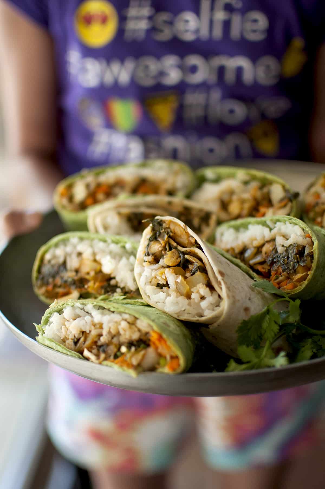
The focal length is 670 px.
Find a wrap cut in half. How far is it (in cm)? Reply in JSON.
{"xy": [118, 336], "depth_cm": 36.6}
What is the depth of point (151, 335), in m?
0.359
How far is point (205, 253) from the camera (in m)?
0.377
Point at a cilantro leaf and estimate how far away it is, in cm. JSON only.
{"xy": [257, 359], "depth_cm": 35.1}
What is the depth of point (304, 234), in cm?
39.9
